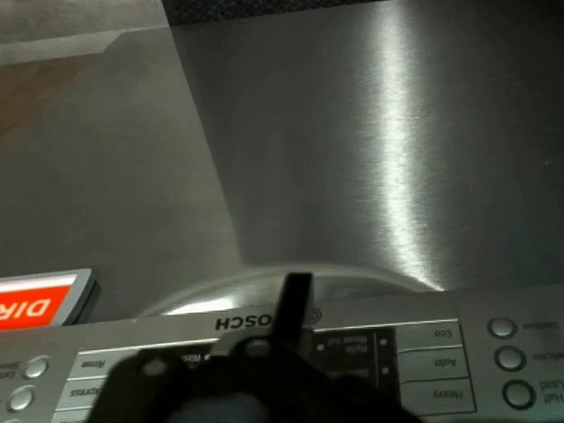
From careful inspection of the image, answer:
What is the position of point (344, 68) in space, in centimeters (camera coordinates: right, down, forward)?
(6.7, -14.9, 60.1)

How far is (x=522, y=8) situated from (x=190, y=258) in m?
0.561

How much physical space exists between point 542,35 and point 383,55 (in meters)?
0.174

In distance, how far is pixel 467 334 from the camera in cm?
24.4

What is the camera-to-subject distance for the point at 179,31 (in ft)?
2.740

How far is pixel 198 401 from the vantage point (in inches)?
4.36

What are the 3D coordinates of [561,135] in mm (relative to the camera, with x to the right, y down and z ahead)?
(207, -57, 405)

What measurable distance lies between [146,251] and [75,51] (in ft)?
2.353

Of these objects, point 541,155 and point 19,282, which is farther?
point 541,155

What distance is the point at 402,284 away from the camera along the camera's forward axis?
299 millimetres

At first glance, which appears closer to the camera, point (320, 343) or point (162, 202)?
point (320, 343)

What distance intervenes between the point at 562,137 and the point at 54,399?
364 mm

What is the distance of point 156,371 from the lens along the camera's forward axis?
10.7 cm

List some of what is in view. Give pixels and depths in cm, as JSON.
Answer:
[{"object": "dark display", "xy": [354, 352], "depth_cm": 24.9}, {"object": "panel", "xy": [150, 330], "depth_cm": 28.7}, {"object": "flat keys", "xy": [420, 365], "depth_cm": 23.6}, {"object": "small round buttons", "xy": [509, 357], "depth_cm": 23.1}]

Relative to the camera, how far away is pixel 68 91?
679mm

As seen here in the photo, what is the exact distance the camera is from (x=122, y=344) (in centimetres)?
28.2

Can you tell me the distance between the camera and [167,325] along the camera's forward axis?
288 mm

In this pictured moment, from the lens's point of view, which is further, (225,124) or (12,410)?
(225,124)
